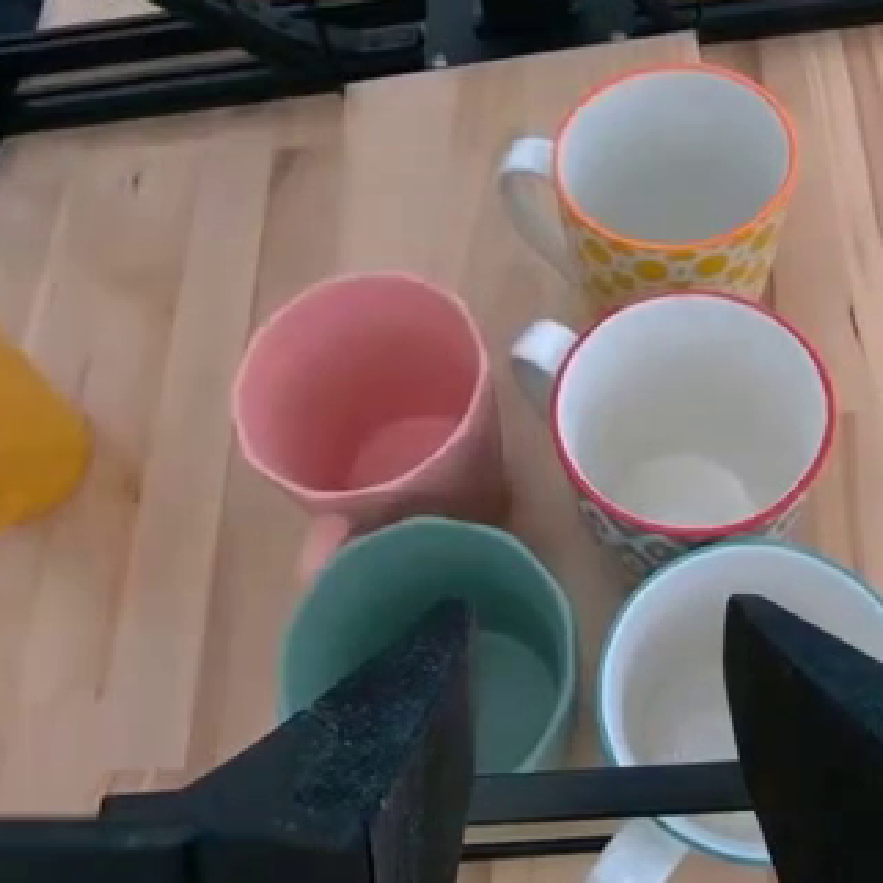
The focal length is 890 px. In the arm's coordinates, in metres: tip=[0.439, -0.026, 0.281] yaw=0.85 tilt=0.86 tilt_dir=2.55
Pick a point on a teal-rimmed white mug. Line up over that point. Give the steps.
Teal-rimmed white mug: at (664, 694)
Spot straight below the gripper: (639, 773)
Gap right in the image ≈ 0.007 m
Gap up in the image ≈ 0.027 m
Image right, in the arm's axes = (cos(yaw), sin(yaw)) = (cos(0.85), sin(0.85)) = (0.660, 0.751)
Image up, in the arm's axes = (-sin(yaw), cos(yaw)) = (-0.751, 0.660)
Move = gap right × image right + gap up × image up = 0.007 × (0.660, 0.751) + 0.027 × (-0.751, 0.660) = (-0.016, 0.023) m
Target = tip + move = (0.439, -0.026) + (-0.016, 0.023) = (0.423, -0.003) m
Distance to move = √((-0.016)² + 0.023²) = 0.028 m
Lined up already (within 0.02 m)? 0.028 ≥ 0.02, so no
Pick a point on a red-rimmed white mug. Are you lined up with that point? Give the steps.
Red-rimmed white mug: at (683, 397)
Spot straight below the gripper: (639, 773)
Gap right in the image ≈ 0.021 m
Gap up in the image ≈ 0.145 m
Image right, in the arm's axes = (cos(yaw), sin(yaw)) = (cos(0.85), sin(0.85)) = (0.660, 0.751)
Image up, in the arm's axes = (-sin(yaw), cos(yaw)) = (-0.751, 0.660)
Move = gap right × image right + gap up × image up = 0.021 × (0.660, 0.751) + 0.145 × (-0.751, 0.660) = (-0.095, 0.111) m
Target = tip + move = (0.439, -0.026) + (-0.095, 0.111) = (0.344, 0.085) m
Distance to move = √((-0.095)² + 0.111²) = 0.146 m
Lined up (within 0.02 m)? 0.146 ≥ 0.02, so no
